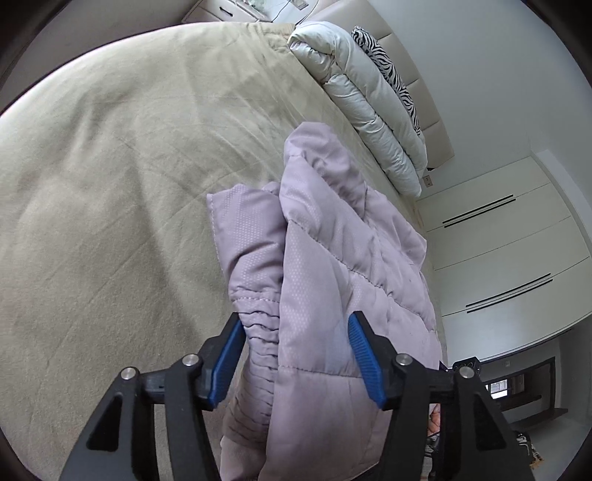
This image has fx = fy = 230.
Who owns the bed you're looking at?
Can't tell from the photo.
Depth of the lilac quilted puffer jacket at column 333, row 259 from the viewer in centimeters?
14.0 cm
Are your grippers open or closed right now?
They look closed, pinching the fabric between their blue-tipped fingers.
What's the camera depth reading for the surface at column 285, row 357 in centimeters?
9.3 cm
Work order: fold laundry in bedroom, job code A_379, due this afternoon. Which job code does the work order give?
A_379
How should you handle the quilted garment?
Grip it gently and avoid snagging the fabric.
